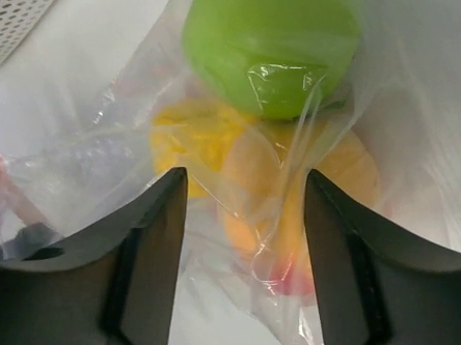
The off-center distance of the green apple located at (270, 35) from the gripper centerline is 1.0 centimetres to the right.
Along where the gripper points, the separation between its tips and the green apple located at (270, 35) is 4.1 centimetres.
